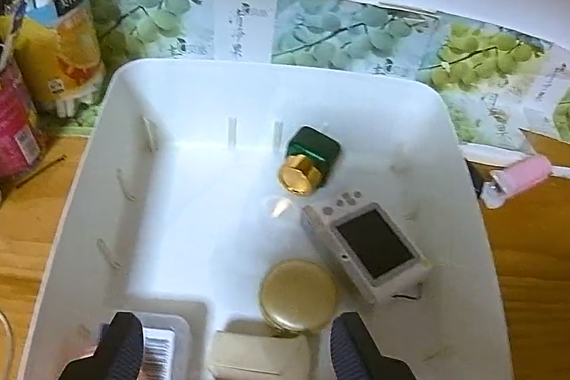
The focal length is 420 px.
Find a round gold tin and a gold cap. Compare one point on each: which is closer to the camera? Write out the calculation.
Round gold tin: pixel (296, 296), depth ≈ 26.7 cm
Gold cap: pixel (301, 176), depth ≈ 30.8 cm
Depths: 26.7 < 30.8
Closer to the camera: round gold tin
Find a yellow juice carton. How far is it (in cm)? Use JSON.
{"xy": [59, 47], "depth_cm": 30.5}
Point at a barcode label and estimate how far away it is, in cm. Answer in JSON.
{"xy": [160, 359], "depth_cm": 22.1}
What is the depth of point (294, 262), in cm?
28.1
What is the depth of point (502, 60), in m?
0.360
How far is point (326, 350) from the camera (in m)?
0.262
